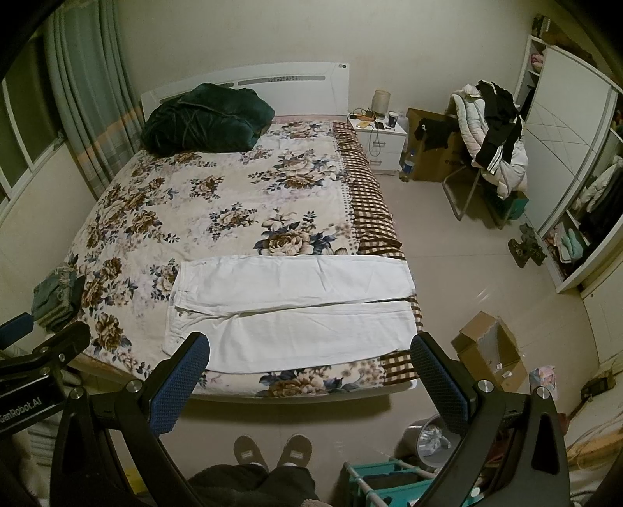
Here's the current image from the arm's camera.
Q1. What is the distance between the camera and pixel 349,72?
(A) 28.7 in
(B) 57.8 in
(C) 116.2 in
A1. (B)

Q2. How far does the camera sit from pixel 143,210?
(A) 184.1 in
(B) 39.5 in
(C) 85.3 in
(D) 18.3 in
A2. (B)

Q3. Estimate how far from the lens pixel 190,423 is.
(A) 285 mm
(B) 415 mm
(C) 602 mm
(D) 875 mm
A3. (D)

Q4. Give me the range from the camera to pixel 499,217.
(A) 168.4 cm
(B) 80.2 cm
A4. (A)

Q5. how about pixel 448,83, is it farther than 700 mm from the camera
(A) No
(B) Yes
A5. (B)

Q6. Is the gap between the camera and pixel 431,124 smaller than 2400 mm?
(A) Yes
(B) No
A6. (A)

